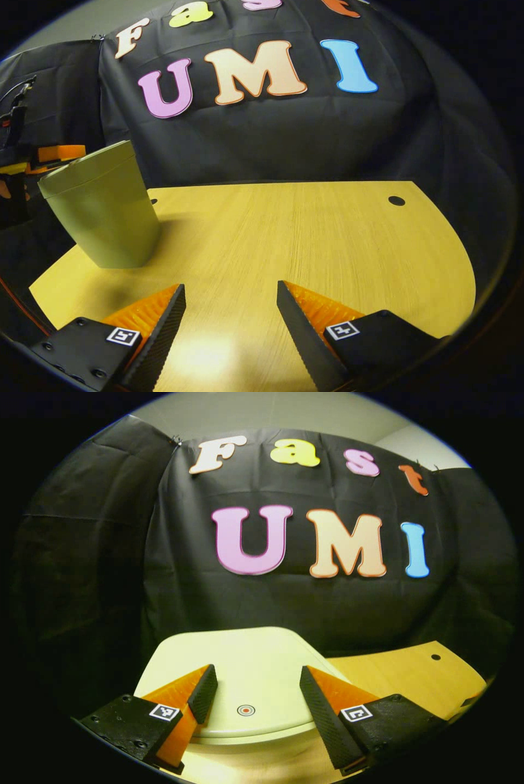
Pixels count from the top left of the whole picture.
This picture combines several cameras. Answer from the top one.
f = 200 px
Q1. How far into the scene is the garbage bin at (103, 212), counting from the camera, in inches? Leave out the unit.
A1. 9.9

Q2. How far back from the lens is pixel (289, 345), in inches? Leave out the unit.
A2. 6.9

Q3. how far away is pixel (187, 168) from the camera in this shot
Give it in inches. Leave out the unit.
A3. 31.3

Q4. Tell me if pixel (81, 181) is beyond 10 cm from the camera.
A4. yes

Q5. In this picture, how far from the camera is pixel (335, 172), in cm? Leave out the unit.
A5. 68.5

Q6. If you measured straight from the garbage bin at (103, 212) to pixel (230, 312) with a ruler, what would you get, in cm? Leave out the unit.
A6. 27.8

